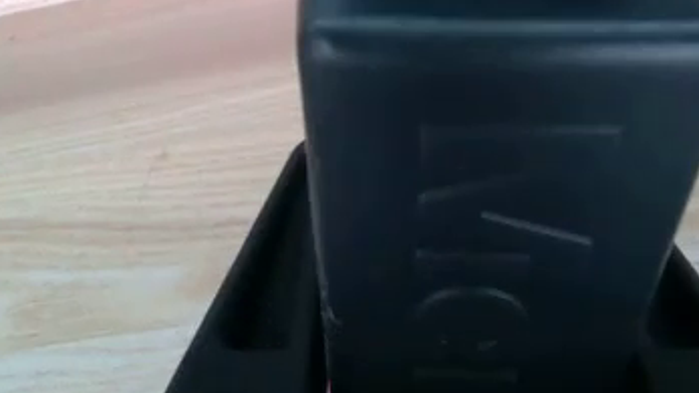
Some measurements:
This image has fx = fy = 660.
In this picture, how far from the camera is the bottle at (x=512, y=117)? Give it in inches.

The bottle at (x=512, y=117) has a depth from the camera of 2 inches.

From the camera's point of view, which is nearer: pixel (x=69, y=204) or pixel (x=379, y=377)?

Out of pixel (x=69, y=204) and pixel (x=379, y=377), closest to the camera is pixel (x=379, y=377).

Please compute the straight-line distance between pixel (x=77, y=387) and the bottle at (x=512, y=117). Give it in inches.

The actual distance between pixel (x=77, y=387) and the bottle at (x=512, y=117) is close to 7 inches.

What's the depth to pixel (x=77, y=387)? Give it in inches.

The camera's distance to pixel (x=77, y=387) comes out to 7 inches.

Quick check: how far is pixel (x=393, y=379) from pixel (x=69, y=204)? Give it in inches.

The distance from pixel (x=393, y=379) to pixel (x=69, y=204) is 8 inches.

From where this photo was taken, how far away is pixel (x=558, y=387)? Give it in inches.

Pixel (x=558, y=387) has a depth from the camera of 3 inches.

